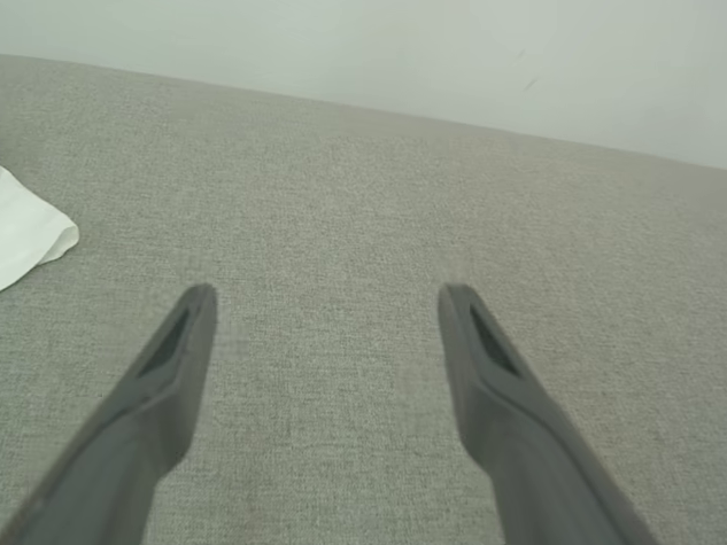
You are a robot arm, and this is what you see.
How far is pixel (502, 468) from me, looking through this camera in centimetres? 7.8 centimeters
In three-dimensional space, how far apart are pixel (238, 448) and pixel (480, 220) in centimetres? 20.8 centimeters
Taking 60 centimeters as the threshold, is pixel (592, 345) beyond it from the camera? Return a boolean. false
Could you tell me how far apart pixel (327, 325) and pixel (592, 345) really are in centimetres? 13.6 centimeters
depth of pixel (296, 467)
I need it in centimetres. 20.8 centimeters
which is nearer, pixel (681, 28) or pixel (238, 448) pixel (238, 448)
Camera distance of pixel (327, 325) in centimetres? 25.5 centimeters
